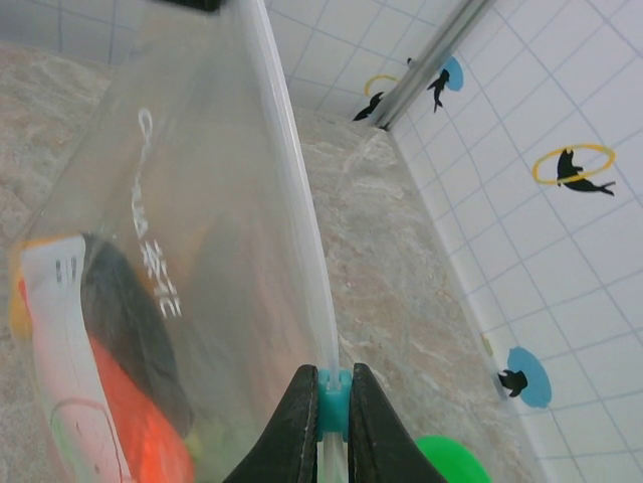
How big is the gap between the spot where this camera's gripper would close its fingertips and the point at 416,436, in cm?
44.6

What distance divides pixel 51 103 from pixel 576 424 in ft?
2.629

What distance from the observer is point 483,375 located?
0.585 meters

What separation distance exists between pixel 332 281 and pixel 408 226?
21.5cm

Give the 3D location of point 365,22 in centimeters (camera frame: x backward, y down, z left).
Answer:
(-66.4, -37.3, -6.8)

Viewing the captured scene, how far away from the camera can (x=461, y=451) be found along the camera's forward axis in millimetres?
382

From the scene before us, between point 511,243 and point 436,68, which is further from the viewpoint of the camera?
point 436,68

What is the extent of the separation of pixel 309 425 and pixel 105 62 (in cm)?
70.8

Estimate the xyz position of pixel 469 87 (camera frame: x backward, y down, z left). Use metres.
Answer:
(-0.697, -0.276, -0.258)

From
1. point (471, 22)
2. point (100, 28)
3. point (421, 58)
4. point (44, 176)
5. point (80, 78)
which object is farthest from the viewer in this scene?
point (421, 58)

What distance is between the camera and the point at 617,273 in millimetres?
497

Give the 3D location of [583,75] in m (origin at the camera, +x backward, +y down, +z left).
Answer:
(-0.537, -0.229, -0.356)

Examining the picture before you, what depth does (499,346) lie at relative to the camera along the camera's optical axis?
2.073ft

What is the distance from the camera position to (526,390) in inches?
23.24

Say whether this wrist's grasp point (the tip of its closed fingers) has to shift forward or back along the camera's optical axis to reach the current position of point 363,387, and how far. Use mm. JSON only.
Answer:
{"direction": "back", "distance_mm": 17}

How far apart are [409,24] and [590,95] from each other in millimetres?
323

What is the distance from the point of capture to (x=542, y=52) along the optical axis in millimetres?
586

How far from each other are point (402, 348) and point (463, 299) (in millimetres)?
194

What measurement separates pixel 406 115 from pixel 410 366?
0.533 metres

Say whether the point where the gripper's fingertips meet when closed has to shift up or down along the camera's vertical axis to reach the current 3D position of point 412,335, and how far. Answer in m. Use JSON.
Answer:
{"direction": "down", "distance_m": 0.098}

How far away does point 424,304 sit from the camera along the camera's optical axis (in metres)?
0.605

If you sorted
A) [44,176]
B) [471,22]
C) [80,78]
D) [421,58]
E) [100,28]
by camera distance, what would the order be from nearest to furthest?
[44,176] → [80,78] → [100,28] → [471,22] → [421,58]

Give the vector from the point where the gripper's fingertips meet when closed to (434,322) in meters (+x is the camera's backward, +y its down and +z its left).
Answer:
(-0.501, 0.087, -0.164)

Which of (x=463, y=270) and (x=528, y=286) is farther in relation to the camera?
(x=463, y=270)

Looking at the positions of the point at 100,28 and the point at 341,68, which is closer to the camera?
the point at 100,28

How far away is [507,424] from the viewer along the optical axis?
22.00 inches

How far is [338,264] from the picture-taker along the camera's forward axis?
22.23 inches
